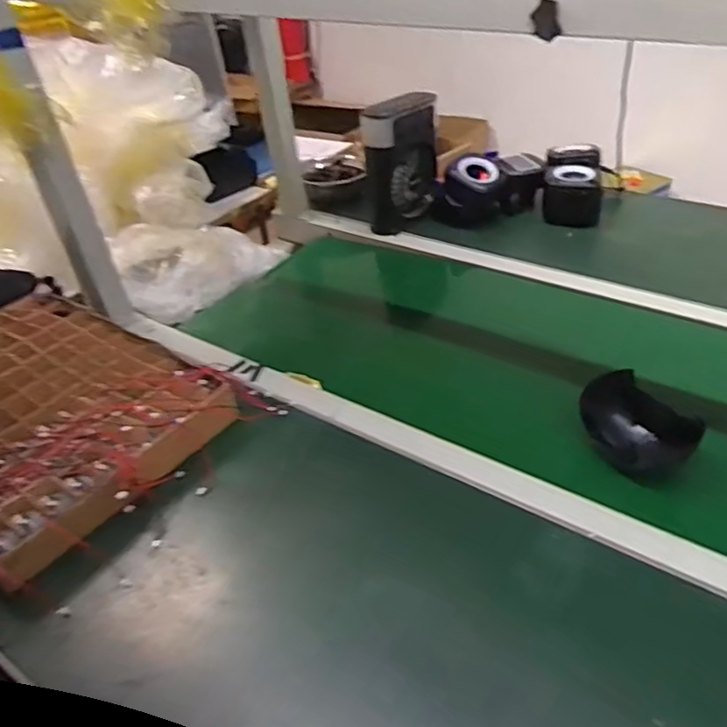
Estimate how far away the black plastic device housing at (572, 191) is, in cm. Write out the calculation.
Opposite edges: (572, 144), (572, 228)
Real size ~ 16.8 cm
Size in pixels = 228 - 144 = 84 px
Focal length ~ 620 px
Distance = focal length * real size / size in pixels = 620 * 16.8 / 84 = 124.0 cm
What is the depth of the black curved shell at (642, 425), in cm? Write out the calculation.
Opposite edges: (582, 389), (685, 462)
Real size ~ 14.1 cm
Size in pixels = sqrt((685 - 582)**2 + (462 - 389)**2) = 126 px
Distance = focal length * real size / size in pixels = 620 * 14.1 / 126 = 69.4 cm
